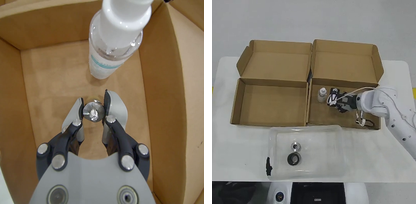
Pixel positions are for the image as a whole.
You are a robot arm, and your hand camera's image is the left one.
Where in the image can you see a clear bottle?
(115, 42)

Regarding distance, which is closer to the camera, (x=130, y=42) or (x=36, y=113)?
(x=130, y=42)

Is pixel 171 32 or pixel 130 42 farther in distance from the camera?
pixel 171 32

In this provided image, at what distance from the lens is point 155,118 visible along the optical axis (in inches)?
6.21

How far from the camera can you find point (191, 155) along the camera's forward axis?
0.121 meters

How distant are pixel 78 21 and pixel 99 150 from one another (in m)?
0.201

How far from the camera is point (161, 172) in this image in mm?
160

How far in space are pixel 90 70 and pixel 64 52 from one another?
0.189 ft

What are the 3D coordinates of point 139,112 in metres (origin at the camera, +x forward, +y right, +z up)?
(0.174, 0.067, -0.020)

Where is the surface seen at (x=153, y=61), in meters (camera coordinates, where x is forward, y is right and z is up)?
(0.139, 0.077, 0.062)

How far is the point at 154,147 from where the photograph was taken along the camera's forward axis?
0.557ft

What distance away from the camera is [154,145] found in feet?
0.557

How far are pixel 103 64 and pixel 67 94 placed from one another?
0.096m

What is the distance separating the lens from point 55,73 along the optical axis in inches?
5.93

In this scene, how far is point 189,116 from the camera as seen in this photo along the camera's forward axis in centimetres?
11.2

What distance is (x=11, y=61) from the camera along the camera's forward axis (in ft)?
0.396

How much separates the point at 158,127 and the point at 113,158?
12.7 centimetres

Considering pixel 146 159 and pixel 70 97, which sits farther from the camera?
pixel 70 97
